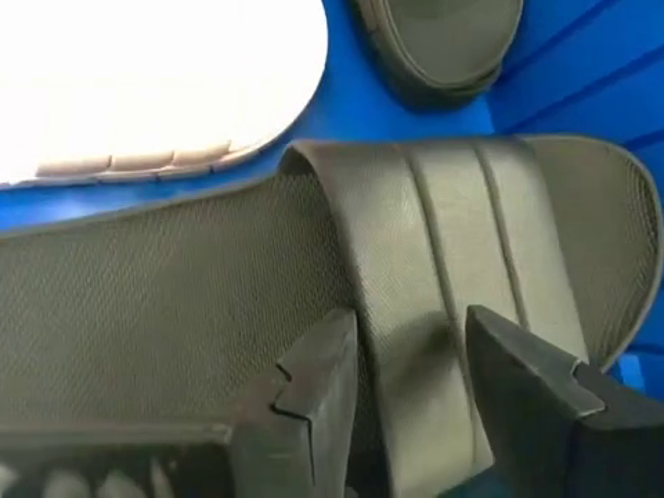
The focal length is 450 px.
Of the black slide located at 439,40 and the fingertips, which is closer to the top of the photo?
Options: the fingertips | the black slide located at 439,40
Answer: the black slide located at 439,40
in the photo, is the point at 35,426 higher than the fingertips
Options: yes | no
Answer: no
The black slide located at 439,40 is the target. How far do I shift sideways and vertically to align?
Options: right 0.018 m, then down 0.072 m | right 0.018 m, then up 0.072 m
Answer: right 0.018 m, then up 0.072 m
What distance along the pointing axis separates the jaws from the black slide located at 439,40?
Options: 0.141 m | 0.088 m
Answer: 0.141 m
